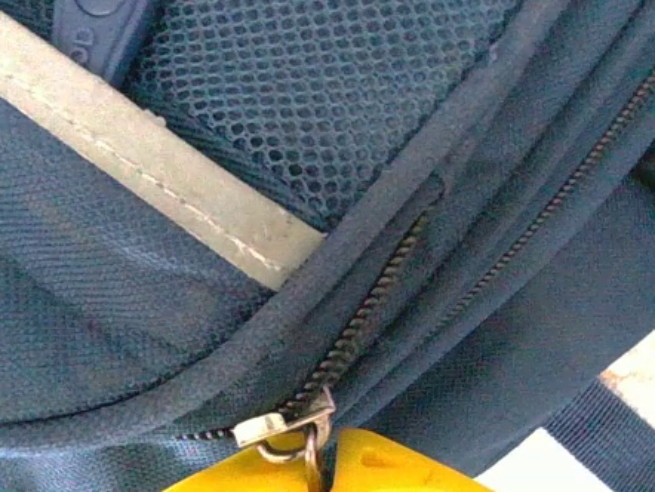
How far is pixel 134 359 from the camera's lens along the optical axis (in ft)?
0.260

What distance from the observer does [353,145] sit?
0.076 m

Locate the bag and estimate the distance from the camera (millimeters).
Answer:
(18,291), 83 millimeters

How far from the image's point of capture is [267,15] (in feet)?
0.263

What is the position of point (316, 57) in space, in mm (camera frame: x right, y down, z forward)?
(-2, -26, 79)

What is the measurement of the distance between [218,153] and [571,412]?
0.155 m

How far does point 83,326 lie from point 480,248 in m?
0.061

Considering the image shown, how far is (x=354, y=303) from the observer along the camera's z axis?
3.23 inches

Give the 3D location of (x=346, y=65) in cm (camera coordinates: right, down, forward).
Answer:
(0.2, -2.4, 7.8)

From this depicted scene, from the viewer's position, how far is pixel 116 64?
0.077 meters

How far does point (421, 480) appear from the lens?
7.5 centimetres

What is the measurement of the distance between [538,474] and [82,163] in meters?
0.173

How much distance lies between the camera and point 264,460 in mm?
81

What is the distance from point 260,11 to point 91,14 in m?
0.023

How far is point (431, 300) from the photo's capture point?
3.62 inches
